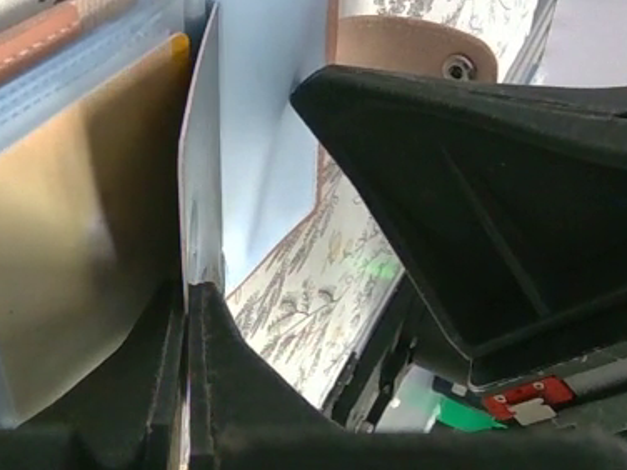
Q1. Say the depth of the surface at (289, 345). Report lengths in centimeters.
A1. Around 28.5 cm.

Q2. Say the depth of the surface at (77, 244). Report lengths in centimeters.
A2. Around 11.3 cm.

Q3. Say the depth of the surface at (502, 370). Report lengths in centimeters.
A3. Around 18.4 cm.

